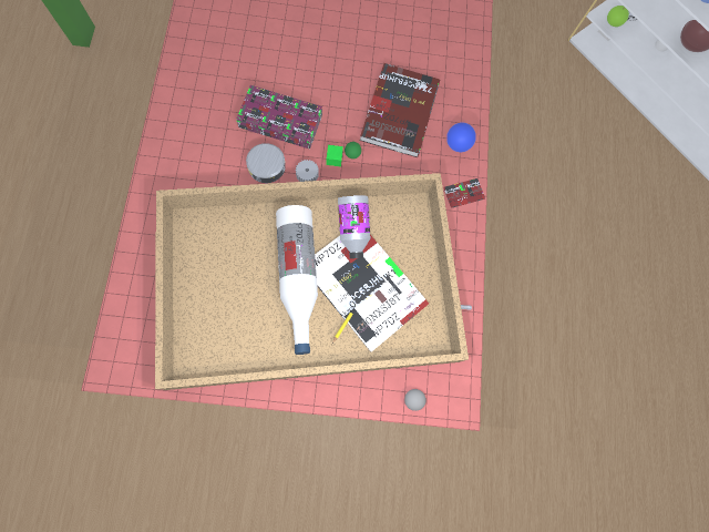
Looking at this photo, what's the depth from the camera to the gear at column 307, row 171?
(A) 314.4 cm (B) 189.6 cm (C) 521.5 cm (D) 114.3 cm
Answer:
(D)
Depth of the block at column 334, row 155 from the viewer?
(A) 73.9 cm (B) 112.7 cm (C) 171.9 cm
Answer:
(B)
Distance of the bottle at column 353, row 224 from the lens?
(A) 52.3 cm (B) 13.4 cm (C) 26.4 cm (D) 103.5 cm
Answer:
(D)
